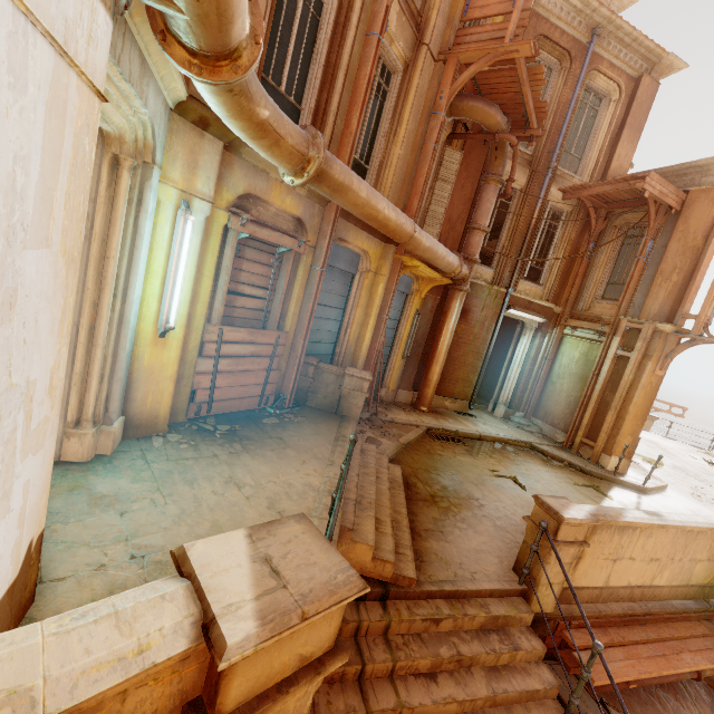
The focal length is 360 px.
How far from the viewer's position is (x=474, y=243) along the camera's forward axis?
420 inches

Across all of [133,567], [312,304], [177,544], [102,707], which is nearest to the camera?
[102,707]

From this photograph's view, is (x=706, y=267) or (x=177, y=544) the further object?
(x=706, y=267)

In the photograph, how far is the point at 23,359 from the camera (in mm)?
1671

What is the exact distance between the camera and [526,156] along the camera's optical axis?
38.1ft

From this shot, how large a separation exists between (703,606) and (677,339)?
7056mm

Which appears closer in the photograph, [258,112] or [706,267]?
[258,112]

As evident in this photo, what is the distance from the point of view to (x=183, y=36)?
2250 millimetres

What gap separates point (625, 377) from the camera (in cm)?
1055

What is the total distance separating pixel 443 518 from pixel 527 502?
2574mm

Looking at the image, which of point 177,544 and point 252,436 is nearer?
point 177,544

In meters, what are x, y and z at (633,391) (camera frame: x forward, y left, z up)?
(10.54, -8.15, -1.00)

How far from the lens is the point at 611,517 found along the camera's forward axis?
502 cm

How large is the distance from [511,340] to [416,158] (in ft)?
28.8

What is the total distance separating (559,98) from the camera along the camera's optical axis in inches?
443

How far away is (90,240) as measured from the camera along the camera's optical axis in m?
3.45

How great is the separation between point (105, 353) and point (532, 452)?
11.2 m

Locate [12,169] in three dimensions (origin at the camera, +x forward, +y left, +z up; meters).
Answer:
(1.33, 1.29, 0.70)

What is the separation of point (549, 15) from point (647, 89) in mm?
4312

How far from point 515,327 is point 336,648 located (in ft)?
47.1

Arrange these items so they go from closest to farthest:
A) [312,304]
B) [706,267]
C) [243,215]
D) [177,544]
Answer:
1. [177,544]
2. [243,215]
3. [312,304]
4. [706,267]

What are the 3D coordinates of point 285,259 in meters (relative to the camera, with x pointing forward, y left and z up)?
(6.21, 1.25, 1.70)

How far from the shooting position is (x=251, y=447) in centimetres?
520
